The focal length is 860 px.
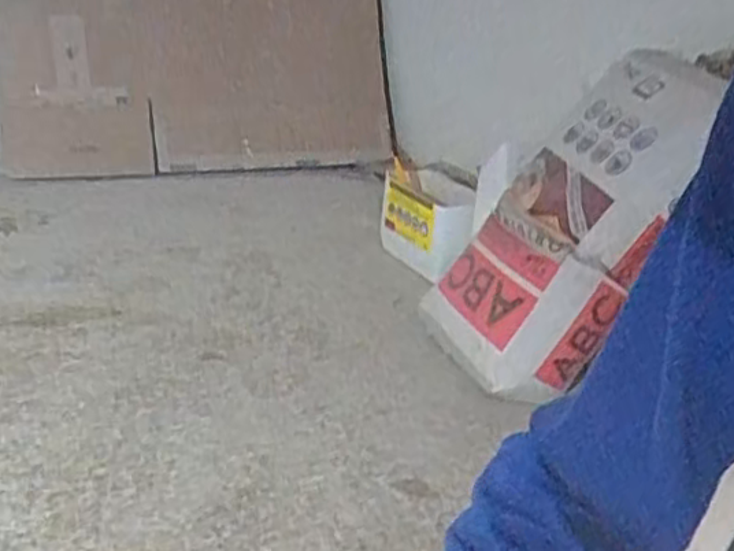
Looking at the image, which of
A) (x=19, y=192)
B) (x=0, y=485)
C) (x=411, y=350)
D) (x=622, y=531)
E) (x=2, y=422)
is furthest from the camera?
(x=19, y=192)

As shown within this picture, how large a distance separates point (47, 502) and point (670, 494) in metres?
0.686

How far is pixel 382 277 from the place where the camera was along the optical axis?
143.1 centimetres

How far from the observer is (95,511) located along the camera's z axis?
2.823 feet

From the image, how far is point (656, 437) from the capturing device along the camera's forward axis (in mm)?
378

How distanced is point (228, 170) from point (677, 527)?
168.3 cm

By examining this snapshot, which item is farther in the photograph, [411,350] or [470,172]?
[470,172]

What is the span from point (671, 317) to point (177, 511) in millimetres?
650

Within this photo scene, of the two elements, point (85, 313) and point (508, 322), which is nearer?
point (508, 322)

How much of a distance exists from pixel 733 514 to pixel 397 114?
207.1cm

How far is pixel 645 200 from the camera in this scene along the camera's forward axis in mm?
1059

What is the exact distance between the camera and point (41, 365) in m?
1.137

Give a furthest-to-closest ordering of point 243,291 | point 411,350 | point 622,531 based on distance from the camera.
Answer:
1. point 243,291
2. point 411,350
3. point 622,531

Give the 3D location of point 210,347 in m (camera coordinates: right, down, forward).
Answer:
(-0.224, 0.103, 1.214)

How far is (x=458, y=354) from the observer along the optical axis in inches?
48.03

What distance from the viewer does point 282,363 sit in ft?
3.923

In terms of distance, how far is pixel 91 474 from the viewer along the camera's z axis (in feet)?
3.025

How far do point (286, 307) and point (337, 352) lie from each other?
0.172 metres

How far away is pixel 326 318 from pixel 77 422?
0.443 meters

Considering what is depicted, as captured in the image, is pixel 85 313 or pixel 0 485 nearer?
pixel 0 485

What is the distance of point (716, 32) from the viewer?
1178mm

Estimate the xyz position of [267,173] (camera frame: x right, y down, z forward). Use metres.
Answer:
(-0.237, -0.244, 2.036)

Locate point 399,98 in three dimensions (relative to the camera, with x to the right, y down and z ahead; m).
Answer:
(0.085, -0.470, 2.272)
